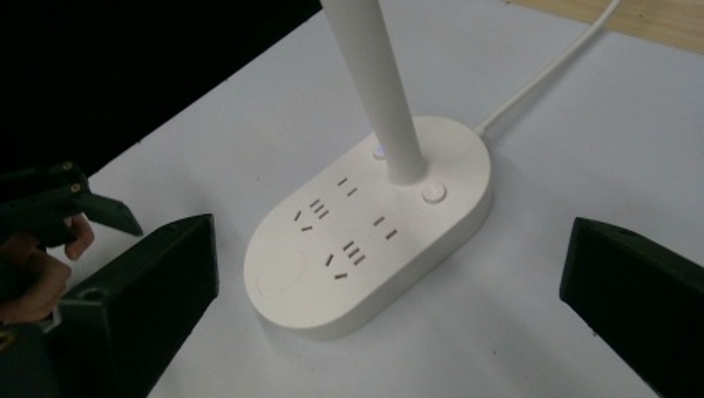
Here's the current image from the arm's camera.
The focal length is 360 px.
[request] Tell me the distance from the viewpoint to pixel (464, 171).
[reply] 22cm
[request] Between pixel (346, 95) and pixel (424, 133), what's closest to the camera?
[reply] pixel (424, 133)
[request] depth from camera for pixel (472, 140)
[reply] 23cm
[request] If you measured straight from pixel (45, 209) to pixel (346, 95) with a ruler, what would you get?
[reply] 25cm
